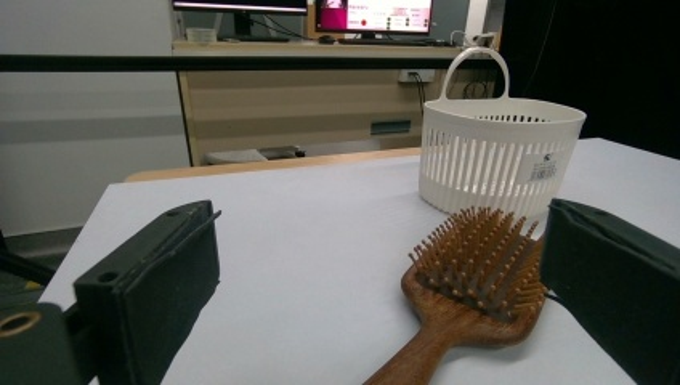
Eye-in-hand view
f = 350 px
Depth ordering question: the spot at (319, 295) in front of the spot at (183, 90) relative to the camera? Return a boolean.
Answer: true
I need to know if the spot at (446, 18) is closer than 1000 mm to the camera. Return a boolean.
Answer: false
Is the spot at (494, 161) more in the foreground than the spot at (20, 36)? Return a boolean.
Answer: true
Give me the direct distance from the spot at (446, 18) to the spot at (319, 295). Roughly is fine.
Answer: 2978 mm
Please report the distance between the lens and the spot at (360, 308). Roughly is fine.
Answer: 228 mm
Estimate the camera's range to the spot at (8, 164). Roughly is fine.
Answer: 1161 mm
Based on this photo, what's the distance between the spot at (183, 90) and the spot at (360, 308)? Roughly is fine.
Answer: 1304 mm
